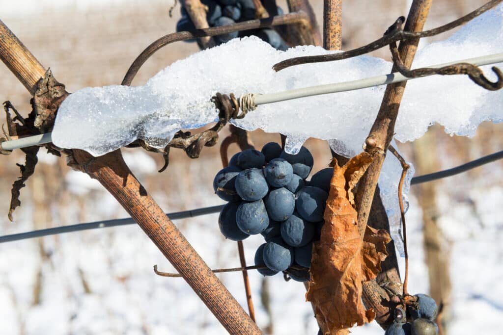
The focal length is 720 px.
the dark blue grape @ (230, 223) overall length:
0.6 in
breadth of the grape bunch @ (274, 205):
2.0 in
